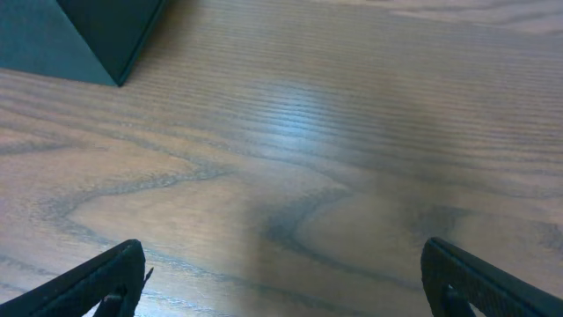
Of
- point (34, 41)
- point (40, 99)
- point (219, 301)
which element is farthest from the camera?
point (40, 99)

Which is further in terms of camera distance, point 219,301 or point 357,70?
point 357,70

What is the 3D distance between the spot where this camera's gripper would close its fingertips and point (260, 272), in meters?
0.08

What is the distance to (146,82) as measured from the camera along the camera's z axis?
0.22 metres

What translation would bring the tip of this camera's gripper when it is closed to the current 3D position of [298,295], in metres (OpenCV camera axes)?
(0.011, 0.043, 0.065)

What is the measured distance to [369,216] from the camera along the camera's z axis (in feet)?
0.59

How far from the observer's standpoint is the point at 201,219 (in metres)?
0.18

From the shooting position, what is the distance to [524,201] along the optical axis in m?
0.19

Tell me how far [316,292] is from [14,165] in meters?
0.21

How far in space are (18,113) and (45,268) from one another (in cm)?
11.7

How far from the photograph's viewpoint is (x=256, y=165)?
19.2 centimetres

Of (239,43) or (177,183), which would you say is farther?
(239,43)

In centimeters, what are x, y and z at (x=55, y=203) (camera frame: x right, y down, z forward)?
(-13.9, 2.9, 17.7)

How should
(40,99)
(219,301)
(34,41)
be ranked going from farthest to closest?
1. (40,99)
2. (34,41)
3. (219,301)

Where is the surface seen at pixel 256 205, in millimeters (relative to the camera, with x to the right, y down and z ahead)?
(-14, 31, 181)

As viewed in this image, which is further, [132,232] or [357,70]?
[357,70]

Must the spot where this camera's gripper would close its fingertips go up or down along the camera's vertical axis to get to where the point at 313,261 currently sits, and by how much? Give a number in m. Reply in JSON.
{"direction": "down", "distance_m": 0.027}

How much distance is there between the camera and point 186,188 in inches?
7.23

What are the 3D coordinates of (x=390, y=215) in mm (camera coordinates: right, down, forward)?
(71, 37, 181)

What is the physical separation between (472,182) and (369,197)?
2.89 inches

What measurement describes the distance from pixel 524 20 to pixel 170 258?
14.18 inches

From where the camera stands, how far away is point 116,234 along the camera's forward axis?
0.17 m

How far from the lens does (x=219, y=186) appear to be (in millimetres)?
185

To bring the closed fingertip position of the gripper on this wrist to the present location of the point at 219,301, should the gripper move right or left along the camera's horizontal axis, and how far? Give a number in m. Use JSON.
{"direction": "left", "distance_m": 0.033}

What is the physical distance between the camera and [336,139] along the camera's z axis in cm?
20.3

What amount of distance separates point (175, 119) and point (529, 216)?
0.25 meters
